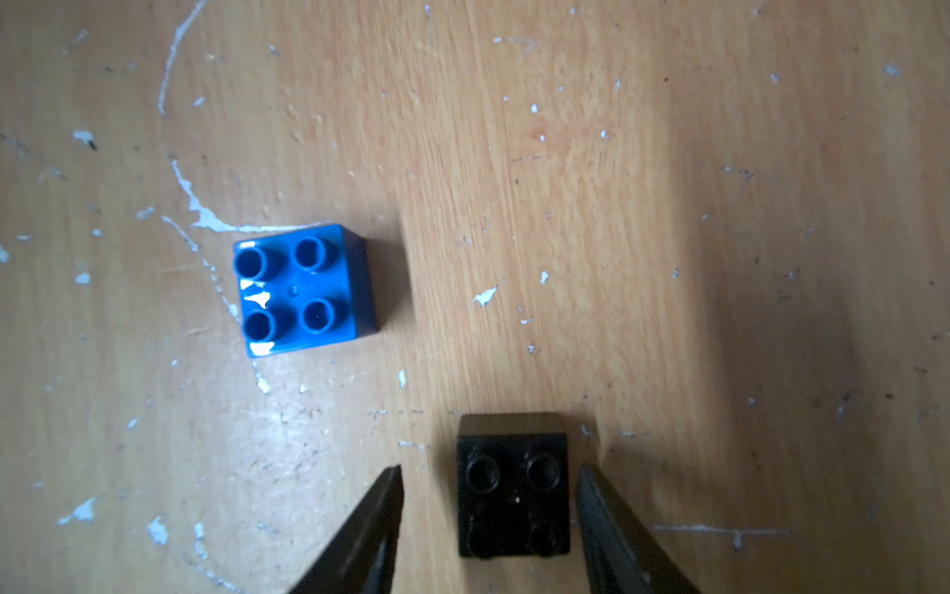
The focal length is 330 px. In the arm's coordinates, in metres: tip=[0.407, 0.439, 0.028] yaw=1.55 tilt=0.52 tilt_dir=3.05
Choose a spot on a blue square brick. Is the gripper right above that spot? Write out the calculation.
Blue square brick: at (305, 289)
Spot straight below the gripper: (483, 484)
Offset right in the picture ~ -0.050 m
Offset up in the picture ~ 0.051 m
Picture right, in the arm's axes = (cos(yaw), sin(yaw)) = (cos(1.55), sin(1.55)) = (0.021, 1.000)
Picture up, in the arm's axes = (-sin(yaw), cos(yaw)) = (-1.000, 0.021)
Move = offset right * picture right + offset up * picture up = -0.050 * (0.021, 1.000) + 0.051 * (-1.000, 0.021) = (-0.052, -0.049) m
New position = tip + move = (0.407, 0.439) + (-0.052, -0.049) = (0.355, 0.390) m
Length of the move = sqrt((-0.052)**2 + (-0.049)**2) = 0.071 m
Lined up (within 0.02 m)? 0.071 >= 0.02, so no
